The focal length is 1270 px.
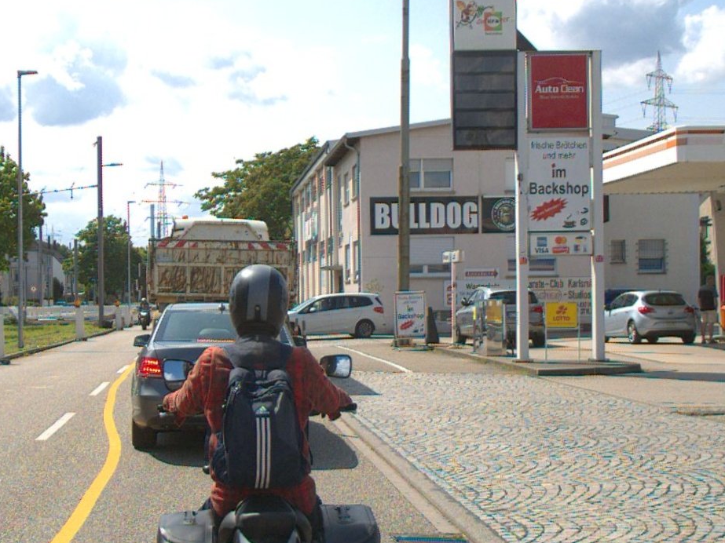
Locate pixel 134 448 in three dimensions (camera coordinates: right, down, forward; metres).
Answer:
(-2.36, 1.75, 12.96)

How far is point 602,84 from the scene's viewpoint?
26.3 meters

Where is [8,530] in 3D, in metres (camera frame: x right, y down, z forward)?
(-2.40, 1.68, 8.42)

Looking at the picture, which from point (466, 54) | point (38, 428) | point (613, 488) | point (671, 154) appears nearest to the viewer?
point (613, 488)

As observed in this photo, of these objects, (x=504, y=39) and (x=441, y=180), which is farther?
(x=441, y=180)

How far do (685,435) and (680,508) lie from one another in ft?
14.4

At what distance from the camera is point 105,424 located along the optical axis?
15249mm

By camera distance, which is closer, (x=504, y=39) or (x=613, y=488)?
(x=613, y=488)

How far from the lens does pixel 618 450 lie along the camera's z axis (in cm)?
1236

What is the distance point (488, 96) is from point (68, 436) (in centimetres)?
1433

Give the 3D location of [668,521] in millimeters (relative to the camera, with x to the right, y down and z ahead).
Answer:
(2028, 1592, 8646)

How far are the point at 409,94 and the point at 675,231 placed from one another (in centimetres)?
2799

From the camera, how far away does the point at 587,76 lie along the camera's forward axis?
26.2m

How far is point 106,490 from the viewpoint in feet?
33.2

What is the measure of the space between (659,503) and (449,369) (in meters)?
16.0

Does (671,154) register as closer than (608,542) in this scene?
No

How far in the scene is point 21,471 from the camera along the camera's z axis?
1115cm

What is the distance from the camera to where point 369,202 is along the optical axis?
1970 inches

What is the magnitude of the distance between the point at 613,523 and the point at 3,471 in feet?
18.1

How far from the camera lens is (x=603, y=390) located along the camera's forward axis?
1959 cm

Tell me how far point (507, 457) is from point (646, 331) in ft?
83.0

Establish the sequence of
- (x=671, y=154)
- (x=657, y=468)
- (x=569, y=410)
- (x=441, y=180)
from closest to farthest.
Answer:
(x=657, y=468), (x=569, y=410), (x=671, y=154), (x=441, y=180)

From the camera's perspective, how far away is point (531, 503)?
960 centimetres
